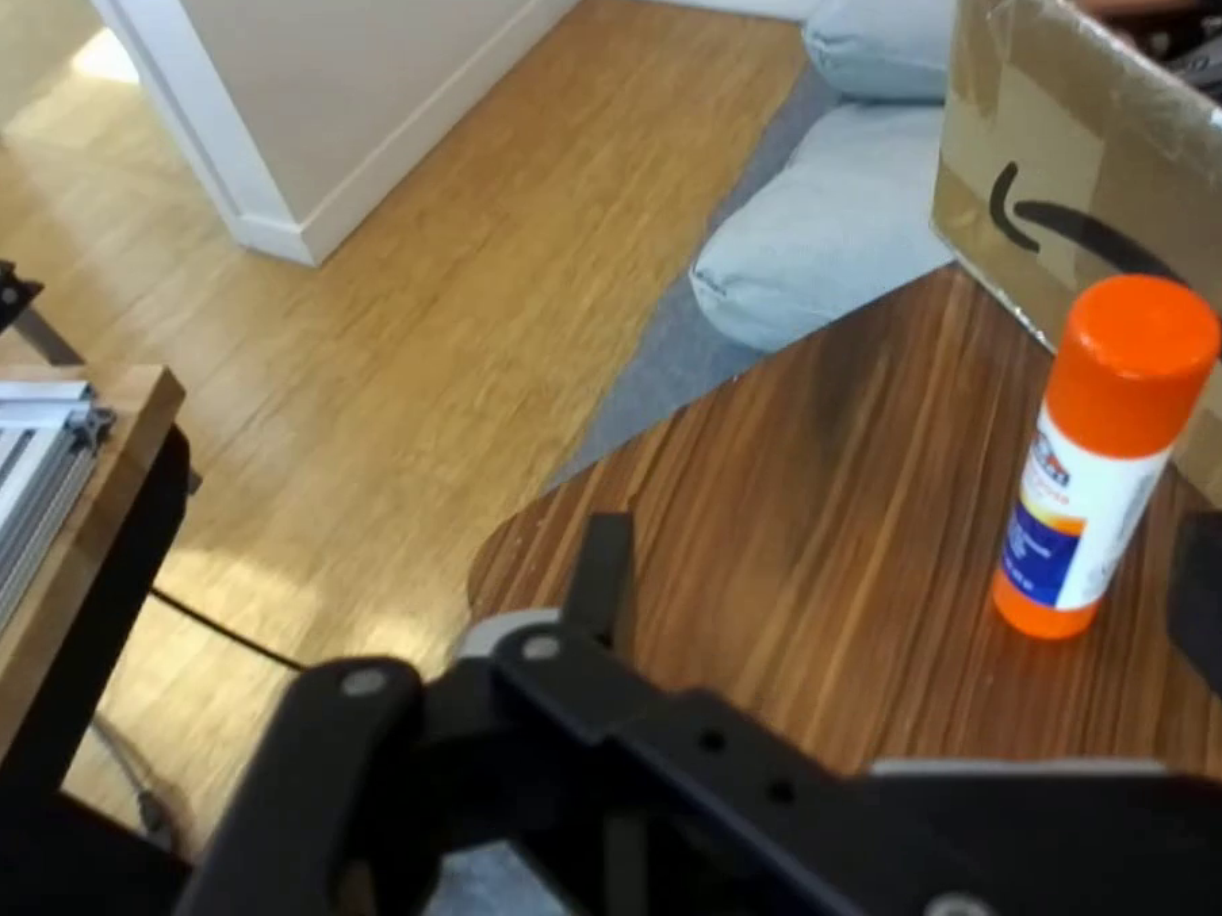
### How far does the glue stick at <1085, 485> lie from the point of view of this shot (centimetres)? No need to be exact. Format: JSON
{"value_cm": 20}

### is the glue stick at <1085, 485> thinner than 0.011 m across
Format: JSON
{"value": false}

